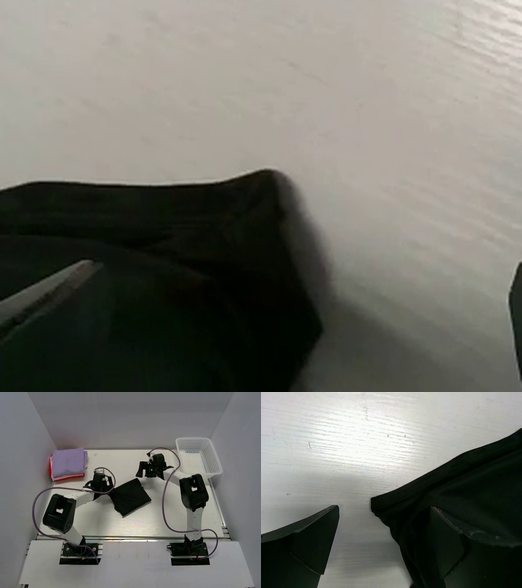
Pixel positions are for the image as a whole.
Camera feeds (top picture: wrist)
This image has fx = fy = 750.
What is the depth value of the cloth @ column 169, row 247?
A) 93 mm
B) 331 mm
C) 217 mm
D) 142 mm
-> C
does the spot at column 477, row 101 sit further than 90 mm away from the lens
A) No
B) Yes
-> B
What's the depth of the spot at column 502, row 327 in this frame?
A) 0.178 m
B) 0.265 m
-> A
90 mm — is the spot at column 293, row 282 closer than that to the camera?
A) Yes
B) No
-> B
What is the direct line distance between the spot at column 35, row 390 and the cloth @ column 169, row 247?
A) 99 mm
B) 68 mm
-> A
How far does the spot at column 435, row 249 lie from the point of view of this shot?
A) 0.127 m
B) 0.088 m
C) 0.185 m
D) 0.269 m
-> C
